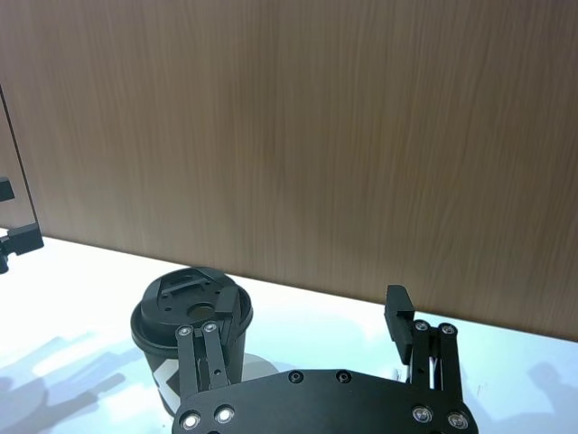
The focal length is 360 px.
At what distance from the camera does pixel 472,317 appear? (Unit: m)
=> 0.407 meters.
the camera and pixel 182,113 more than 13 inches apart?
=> Yep.
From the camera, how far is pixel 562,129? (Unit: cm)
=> 31.3 centimeters.
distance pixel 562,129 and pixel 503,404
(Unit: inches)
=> 9.8 inches.
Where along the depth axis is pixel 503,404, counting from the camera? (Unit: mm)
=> 307 millimeters.
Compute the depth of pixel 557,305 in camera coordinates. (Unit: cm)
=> 37.0 centimeters.
